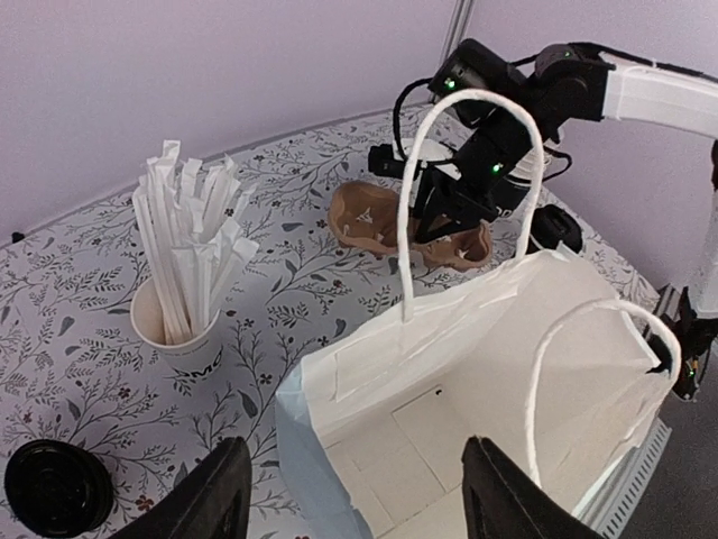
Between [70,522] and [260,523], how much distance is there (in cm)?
18.2

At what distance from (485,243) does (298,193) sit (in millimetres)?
303

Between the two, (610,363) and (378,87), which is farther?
(378,87)

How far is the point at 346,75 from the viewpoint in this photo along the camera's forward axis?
2.361ft

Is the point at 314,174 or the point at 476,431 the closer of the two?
the point at 476,431

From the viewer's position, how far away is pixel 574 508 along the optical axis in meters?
0.123

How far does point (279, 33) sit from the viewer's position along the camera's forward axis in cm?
56.2

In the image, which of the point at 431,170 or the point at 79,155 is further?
the point at 79,155

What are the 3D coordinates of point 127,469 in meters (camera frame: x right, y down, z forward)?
(-0.237, 0.213, 0.309)

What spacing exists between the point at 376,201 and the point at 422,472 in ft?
1.092

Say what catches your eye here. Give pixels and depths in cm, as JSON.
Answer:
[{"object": "pale blue bag", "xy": [471, 371], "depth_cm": 37.9}]

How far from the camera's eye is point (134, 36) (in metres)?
0.413

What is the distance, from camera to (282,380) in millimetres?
408

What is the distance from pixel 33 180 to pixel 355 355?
1.949ft

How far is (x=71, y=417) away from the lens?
32.5cm

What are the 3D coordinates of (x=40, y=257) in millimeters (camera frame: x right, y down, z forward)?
(-474, -9, 441)

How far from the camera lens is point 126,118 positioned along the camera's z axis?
49.3 centimetres

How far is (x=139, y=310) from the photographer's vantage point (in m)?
0.320
